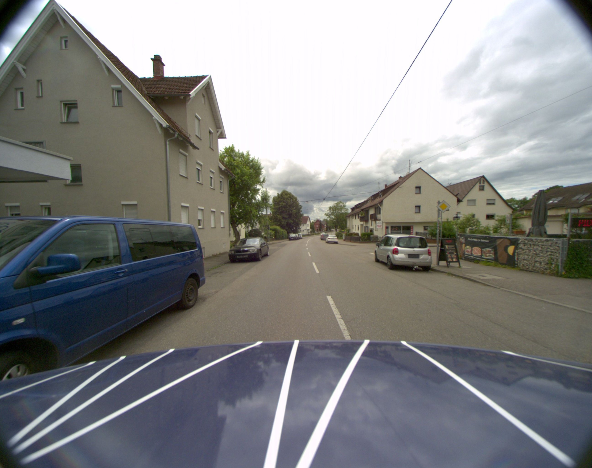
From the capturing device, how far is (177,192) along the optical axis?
11.1 metres

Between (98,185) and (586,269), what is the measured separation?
63.7 ft

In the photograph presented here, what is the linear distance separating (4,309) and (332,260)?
12.0 m

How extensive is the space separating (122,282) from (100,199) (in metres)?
10.5

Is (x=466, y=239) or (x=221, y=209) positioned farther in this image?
(x=221, y=209)

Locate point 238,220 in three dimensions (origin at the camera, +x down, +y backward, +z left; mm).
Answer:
(-2386, -30822, 8717)

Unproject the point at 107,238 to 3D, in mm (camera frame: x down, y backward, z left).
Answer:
(34, -2841, 2596)

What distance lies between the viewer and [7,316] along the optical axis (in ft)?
5.75

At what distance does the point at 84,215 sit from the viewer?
10.2 m

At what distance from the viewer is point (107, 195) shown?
10.1 meters

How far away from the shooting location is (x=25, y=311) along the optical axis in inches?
73.2

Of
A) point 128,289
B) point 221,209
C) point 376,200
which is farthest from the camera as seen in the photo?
point 376,200

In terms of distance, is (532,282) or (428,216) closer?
(532,282)

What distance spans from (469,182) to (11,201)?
58543 mm

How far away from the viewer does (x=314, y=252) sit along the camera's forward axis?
18496mm

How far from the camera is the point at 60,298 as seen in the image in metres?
2.13

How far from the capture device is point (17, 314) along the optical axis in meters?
1.82

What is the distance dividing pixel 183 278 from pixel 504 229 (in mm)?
38160

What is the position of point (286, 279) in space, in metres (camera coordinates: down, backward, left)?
(1.60, -7.70, 0.41)

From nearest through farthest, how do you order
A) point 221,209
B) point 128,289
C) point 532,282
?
point 128,289, point 532,282, point 221,209

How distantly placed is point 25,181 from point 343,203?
74.1 meters

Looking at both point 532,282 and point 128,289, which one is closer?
point 128,289

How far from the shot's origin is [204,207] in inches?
563
